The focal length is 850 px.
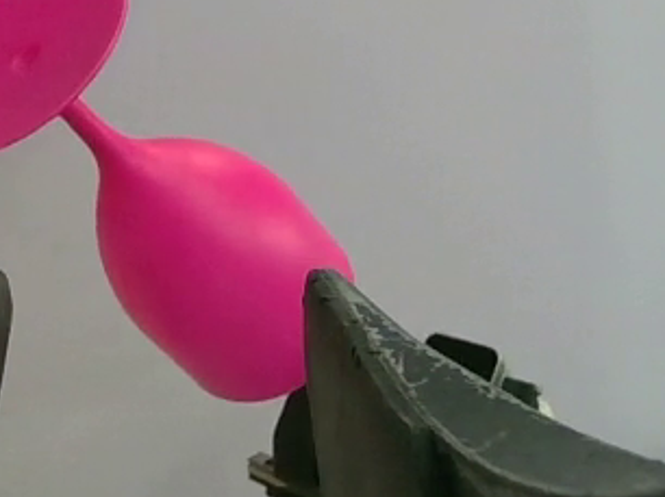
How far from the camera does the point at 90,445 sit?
0.774 m

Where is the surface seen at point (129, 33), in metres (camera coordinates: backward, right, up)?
(-0.753, -0.187, 0.199)

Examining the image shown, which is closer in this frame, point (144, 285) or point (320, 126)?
point (144, 285)

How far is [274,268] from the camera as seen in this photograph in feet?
0.987

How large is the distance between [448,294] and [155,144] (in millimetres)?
520

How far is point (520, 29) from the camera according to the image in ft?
2.482

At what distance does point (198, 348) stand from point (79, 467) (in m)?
0.529

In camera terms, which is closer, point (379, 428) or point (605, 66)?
point (379, 428)

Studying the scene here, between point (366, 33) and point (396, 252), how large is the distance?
0.197 meters

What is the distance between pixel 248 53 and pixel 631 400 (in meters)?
0.447

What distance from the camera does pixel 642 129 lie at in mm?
766

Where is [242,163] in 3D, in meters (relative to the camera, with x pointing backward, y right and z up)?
(-0.307, -0.033, 0.031)

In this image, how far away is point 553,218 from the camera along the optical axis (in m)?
0.770

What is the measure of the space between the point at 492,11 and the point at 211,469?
477 millimetres

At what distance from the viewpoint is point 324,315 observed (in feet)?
0.410

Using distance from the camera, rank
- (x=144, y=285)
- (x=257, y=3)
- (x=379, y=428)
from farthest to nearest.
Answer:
(x=257, y=3), (x=144, y=285), (x=379, y=428)

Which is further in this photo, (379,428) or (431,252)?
(431,252)

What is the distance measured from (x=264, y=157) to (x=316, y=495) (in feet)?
1.497

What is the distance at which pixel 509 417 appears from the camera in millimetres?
88

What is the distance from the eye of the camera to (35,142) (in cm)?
75.7

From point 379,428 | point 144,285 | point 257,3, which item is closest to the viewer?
point 379,428

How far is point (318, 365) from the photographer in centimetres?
13.1

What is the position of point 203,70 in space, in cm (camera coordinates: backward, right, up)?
(-75.6, -11.8, 16.3)
